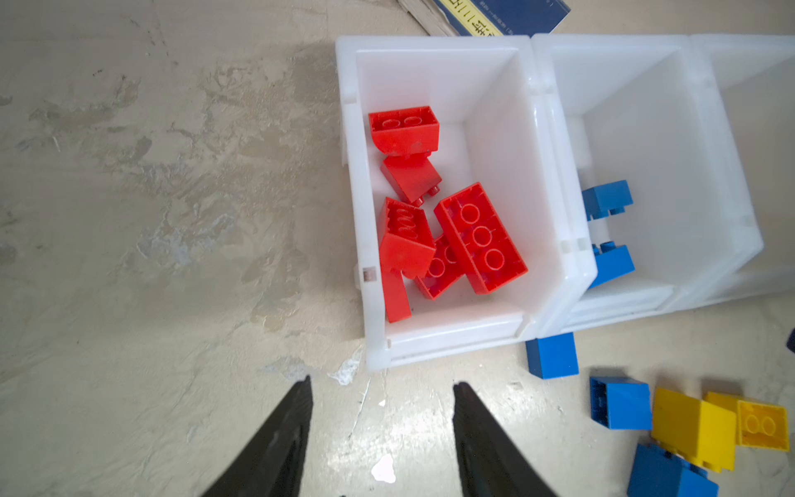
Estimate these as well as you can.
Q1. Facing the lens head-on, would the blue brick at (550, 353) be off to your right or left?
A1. Left.

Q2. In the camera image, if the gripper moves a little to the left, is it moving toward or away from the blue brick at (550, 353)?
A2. Away from.

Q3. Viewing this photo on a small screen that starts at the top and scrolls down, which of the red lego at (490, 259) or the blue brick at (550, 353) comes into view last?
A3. The blue brick.

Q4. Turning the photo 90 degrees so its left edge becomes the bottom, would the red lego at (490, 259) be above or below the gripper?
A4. Above.

